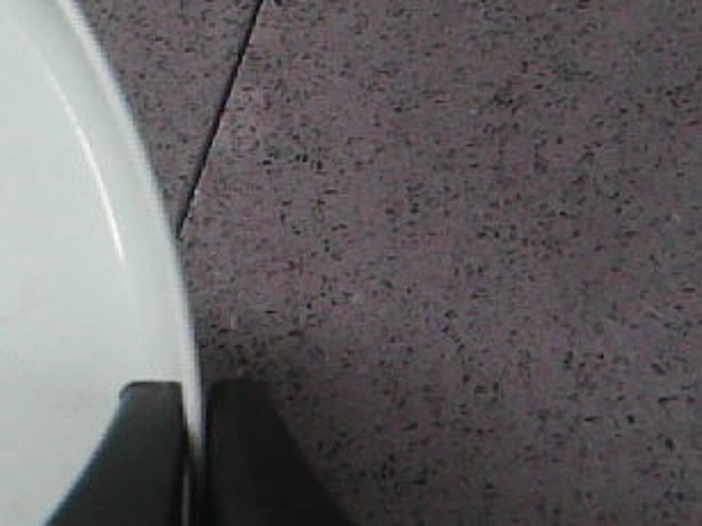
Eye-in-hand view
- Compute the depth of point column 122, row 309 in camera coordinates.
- 140 mm
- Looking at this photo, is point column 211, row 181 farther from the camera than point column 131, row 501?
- yes
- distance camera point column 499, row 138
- 331 mm
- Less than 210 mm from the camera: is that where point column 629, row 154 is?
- no
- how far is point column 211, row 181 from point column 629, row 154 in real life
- 118 mm
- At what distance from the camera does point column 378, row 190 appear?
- 321 mm
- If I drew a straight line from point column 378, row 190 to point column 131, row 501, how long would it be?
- 237 mm
